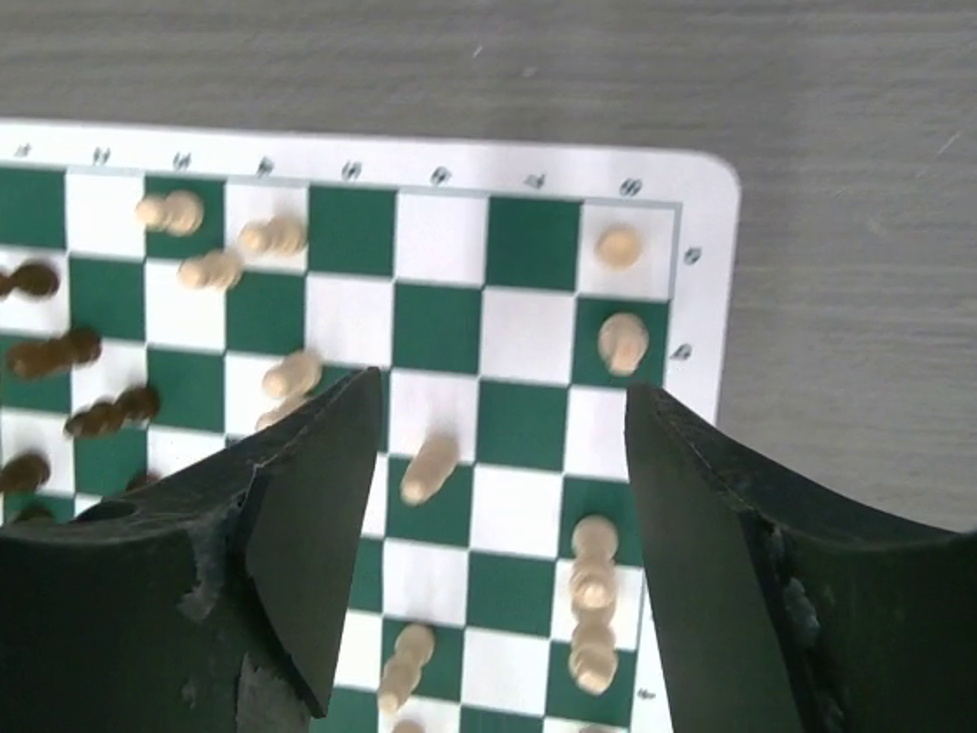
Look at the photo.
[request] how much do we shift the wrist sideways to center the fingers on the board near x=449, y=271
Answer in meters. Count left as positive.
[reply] +0.023
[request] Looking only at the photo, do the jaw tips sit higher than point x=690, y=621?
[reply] yes
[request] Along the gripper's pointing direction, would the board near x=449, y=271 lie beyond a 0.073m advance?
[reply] yes
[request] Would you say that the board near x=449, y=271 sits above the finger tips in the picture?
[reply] yes
